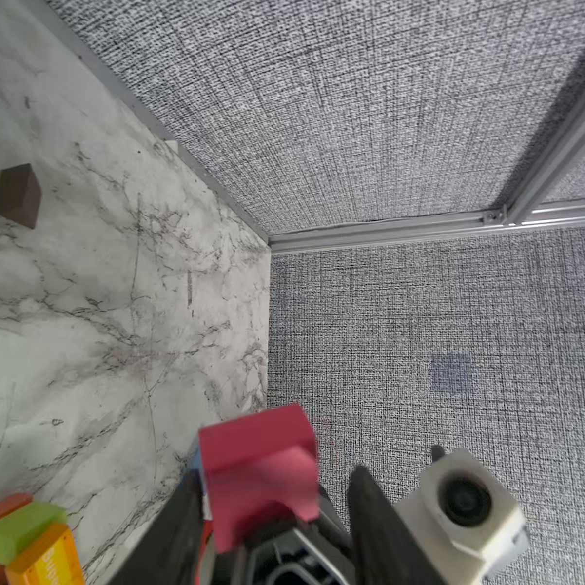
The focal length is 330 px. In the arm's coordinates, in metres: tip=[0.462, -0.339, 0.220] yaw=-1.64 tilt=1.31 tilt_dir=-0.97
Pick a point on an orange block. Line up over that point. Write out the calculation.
Orange block: at (48, 563)
Going straight down, the gripper lands at: (272, 489)
Offset right in the picture ≈ 0.056 m, ignoring height (the point only appears left of the landing spot because of the viewpoint)
Offset up in the picture ≈ -0.067 m
Picture right, in the arm's axes = (cos(yaw), sin(yaw)) = (cos(-1.64), sin(-1.64)) = (-0.069, -0.998)
Picture up, in the arm's axes = (-sin(yaw), cos(yaw)) = (0.998, -0.069)
Move = offset right × picture right + offset up × picture up = 0.056 × (-0.069, -0.998) + (-0.067) × (0.998, -0.069) = (-0.071, -0.051) m
Target = tip + move = (0.462, -0.339) + (-0.071, -0.051) = (0.391, -0.390) m
Distance to move = √((-0.071)² + (-0.051)²) = 0.087 m
Lined up to begin with (within 0.02 m)? 0.087 ≥ 0.02, so no
